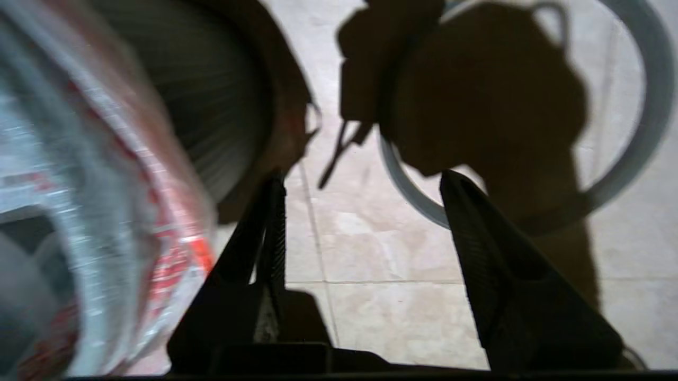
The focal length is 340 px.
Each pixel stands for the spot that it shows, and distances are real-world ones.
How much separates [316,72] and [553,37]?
8.64 inches

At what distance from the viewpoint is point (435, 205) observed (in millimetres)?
382

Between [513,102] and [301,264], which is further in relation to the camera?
[301,264]

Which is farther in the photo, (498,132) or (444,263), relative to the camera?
(444,263)

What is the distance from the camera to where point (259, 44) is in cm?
34.2

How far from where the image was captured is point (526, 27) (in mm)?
298

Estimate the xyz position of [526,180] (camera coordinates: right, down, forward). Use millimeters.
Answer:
(197, -13, 357)

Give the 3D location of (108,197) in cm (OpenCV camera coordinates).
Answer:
(-7.7, 0.2, 11.2)

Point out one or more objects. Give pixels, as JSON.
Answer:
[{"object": "full trash bag", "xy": [159, 174]}]

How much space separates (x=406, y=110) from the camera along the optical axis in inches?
13.62

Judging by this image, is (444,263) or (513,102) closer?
(513,102)

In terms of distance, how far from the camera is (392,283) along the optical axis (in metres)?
0.441

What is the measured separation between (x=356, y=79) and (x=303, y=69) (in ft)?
0.179

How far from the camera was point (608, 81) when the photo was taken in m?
0.306

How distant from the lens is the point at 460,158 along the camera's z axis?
0.358 m

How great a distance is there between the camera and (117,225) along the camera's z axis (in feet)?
0.378

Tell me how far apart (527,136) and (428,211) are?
0.412 feet

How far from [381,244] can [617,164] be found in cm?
25.8
